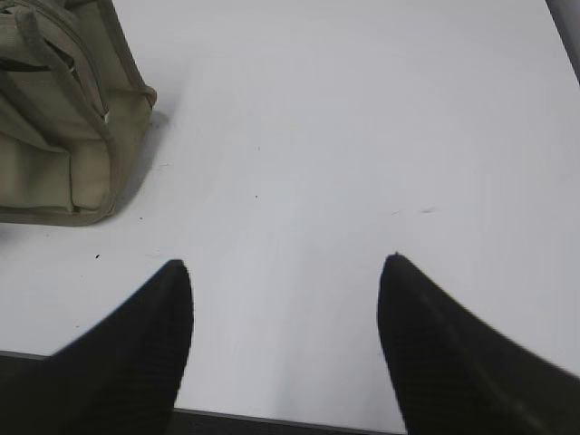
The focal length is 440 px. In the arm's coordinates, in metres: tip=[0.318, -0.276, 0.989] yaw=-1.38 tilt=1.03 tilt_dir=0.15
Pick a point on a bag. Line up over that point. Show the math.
Bag: pixel (63, 127)
Where the gripper would land: (262, 421)
Error right in the picture ≈ -0.150 m
Error up in the picture ≈ 0.184 m
Picture right, in the arm's axes = (cos(yaw), sin(yaw)) = (cos(-1.38), sin(-1.38)) = (0.190, -0.982)
Picture up, in the arm's axes = (-sin(yaw), cos(yaw)) = (0.982, 0.190)
Move = error right × picture right + error up × picture up = -0.150 × (0.190, -0.982) + 0.184 × (0.982, 0.190) = (0.152, 0.182) m
Target = tip + move = (0.318, -0.276) + (0.152, 0.182) = (0.470, -0.094) m
Length of the move = √(0.152² + 0.182²) = 0.237 m
Already lined up (within 0.02 m)? 0.237 ≥ 0.02, so no
